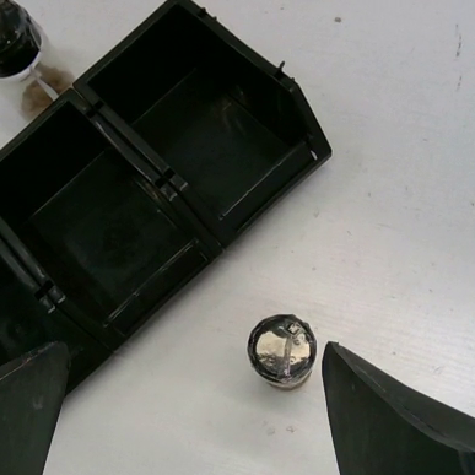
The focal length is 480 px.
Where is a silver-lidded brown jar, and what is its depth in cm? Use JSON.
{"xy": [282, 344], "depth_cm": 28.7}
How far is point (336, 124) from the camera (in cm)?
42.7
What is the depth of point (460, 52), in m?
0.422
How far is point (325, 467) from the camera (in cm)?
36.6
